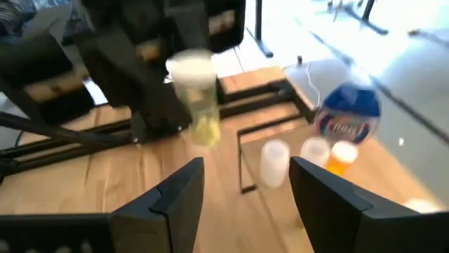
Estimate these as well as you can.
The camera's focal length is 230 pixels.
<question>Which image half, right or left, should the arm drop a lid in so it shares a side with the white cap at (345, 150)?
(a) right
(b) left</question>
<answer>(a)</answer>
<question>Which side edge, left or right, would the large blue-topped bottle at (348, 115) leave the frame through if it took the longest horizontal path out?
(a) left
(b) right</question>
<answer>(a)</answer>
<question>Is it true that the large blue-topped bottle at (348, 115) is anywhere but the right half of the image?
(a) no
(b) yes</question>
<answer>(a)</answer>
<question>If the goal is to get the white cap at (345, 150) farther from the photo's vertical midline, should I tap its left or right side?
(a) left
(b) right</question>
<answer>(a)</answer>
